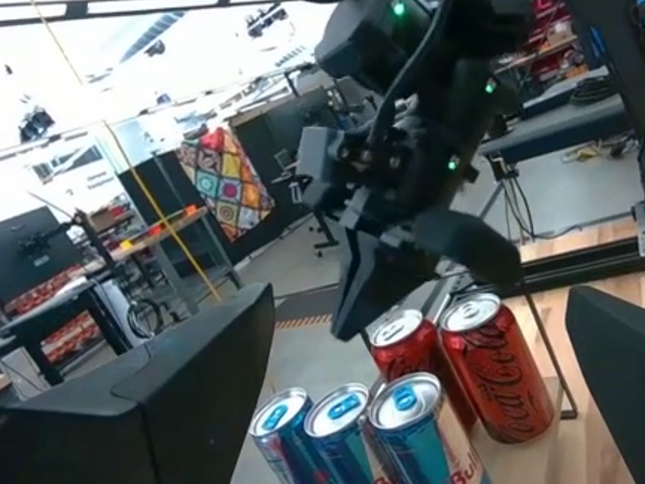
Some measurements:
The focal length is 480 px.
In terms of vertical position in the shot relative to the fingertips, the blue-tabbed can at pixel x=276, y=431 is further down.
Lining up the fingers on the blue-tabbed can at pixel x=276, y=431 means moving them 8.7 centimeters left and 21.4 centimeters down.
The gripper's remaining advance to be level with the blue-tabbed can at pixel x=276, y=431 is 18.6 centimeters.
